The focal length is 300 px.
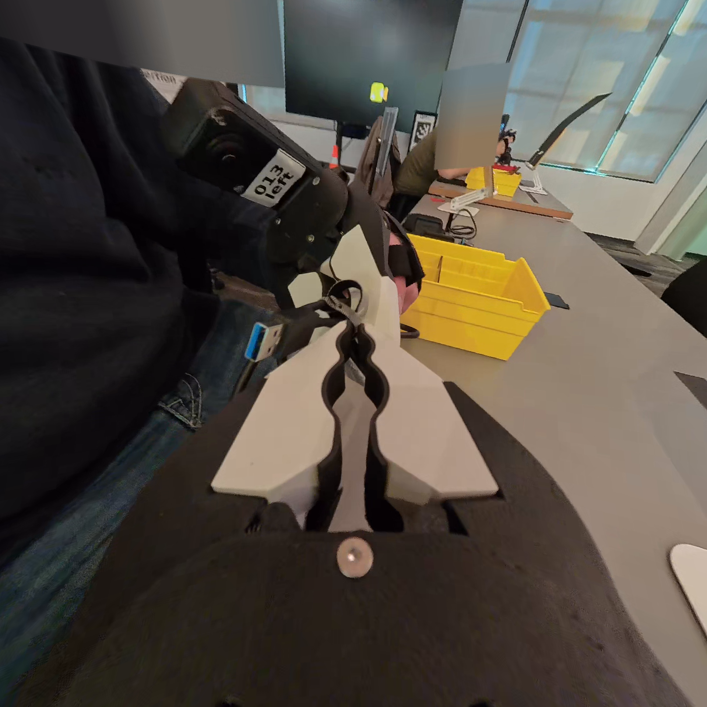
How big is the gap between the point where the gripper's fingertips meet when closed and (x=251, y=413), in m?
0.082

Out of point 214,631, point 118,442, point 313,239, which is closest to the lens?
point 214,631

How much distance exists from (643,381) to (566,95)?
4946 mm

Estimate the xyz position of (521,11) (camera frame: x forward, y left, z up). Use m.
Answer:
(3.334, -1.885, 3.847)

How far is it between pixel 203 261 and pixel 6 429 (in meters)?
0.431

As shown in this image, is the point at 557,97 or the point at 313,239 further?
the point at 557,97

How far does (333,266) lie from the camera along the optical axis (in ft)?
0.602

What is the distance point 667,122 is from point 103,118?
18.554 ft

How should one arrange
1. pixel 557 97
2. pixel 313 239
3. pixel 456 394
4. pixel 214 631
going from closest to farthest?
pixel 214 631 → pixel 456 394 → pixel 313 239 → pixel 557 97

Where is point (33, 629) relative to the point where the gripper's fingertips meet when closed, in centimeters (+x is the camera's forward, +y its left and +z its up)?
(5.9, 22.9, -21.2)

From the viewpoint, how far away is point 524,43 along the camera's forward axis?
136.52 inches

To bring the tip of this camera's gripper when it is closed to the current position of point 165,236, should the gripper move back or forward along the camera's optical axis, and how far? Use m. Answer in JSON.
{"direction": "forward", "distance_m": 0.197}

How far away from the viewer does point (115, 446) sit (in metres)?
0.267

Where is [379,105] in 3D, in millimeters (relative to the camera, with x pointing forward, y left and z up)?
(3009, -263, 2520)

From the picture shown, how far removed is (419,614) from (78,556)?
1.072ft

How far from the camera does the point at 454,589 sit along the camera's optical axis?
46mm

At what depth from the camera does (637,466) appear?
1.092 ft

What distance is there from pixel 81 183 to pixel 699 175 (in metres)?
5.698

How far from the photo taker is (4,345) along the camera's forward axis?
18.7cm

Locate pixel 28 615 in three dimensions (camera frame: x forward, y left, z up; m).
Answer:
(0.215, 0.235, -0.190)

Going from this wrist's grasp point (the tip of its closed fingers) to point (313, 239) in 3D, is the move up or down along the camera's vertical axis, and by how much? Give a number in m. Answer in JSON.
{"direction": "up", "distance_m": 0.060}

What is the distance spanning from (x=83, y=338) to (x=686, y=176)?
5.840m

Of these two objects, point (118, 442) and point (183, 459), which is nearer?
point (183, 459)

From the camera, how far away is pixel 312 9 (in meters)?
2.757

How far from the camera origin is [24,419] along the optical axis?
0.640 feet

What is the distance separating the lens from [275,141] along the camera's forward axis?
171 mm

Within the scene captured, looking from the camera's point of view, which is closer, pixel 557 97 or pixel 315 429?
pixel 315 429
